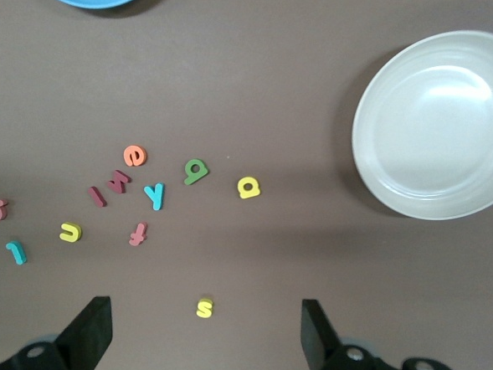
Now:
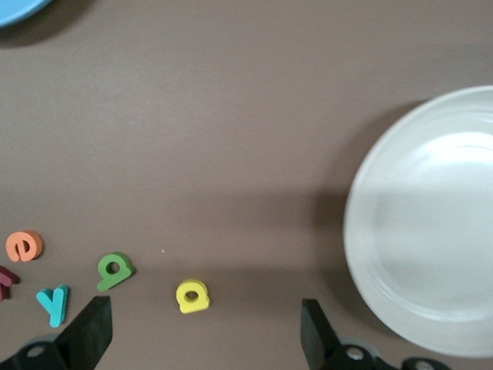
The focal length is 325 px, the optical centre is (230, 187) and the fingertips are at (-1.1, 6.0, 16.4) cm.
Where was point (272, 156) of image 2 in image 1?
[303, 88]
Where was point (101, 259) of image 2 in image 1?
[187, 163]
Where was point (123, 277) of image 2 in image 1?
[202, 175]
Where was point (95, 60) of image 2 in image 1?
[180, 24]
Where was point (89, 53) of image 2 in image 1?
[176, 19]
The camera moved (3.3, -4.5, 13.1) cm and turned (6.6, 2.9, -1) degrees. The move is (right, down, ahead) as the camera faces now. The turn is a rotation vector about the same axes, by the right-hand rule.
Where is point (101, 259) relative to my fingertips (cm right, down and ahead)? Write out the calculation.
In image 1: (187, 163)
Lens distortion: small
Without the rotation = (187, 163) rotated by (-6.6, -2.9, 1) degrees = (170, 200)
Shift in x = 170 - 101 = 69 px
Pixels from centre = 170 - 230 = -60 px
Depth = (focal length * move right - pixels from centre * move ahead) / shift = (325 * 3.3 - (-60) * 13.1) / 69 = (1072.5 - (-786)) / 69 = 1858.5 / 69 = 26.9 cm
Right of the camera = (x - centre x) * depth / focal length = (101 - 230) * 26.9 / 325 = -10.7 cm
Down from the camera = (y - centre y) * depth / focal length = (259 - 187) * 26.9 / 325 = 6.0 cm
Offset = (right, down, depth) - fingertips = (-10.7, 6.0, 26.9) - (-1.1, 6.0, 16.4) = (-9.6, 0.0, 10.5) cm
Between the fingers? no
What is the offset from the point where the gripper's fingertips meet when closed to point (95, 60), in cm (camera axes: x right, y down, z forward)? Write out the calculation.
In image 1: (180, 24)
Lens distortion: small
Without the rotation = (180, 24) rotated by (-6.6, -2.9, 1) degrees = (168, 66)
Shift in x = 168 - 95 = 73 px
Pixels from centre = 168 - 230 = -62 px
Depth = (focal length * move right - pixels from centre * move ahead) / shift = (325 * 3.3 - (-62) * 13.1) / 73 = (1072.5 - (-812.2)) / 73 = 1884.7 / 73 = 25.8 cm
Right of the camera = (x - centre x) * depth / focal length = (95 - 230) * 25.8 / 325 = -10.7 cm
Down from the camera = (y - centre y) * depth / focal length = (60 - 187) * 25.8 / 325 = -10.1 cm
Offset = (right, down, depth) - fingertips = (-10.7, -10.1, 25.8) - (-1.1, 6.0, 16.4) = (-9.6, -16.1, 9.4) cm
Between the fingers? no
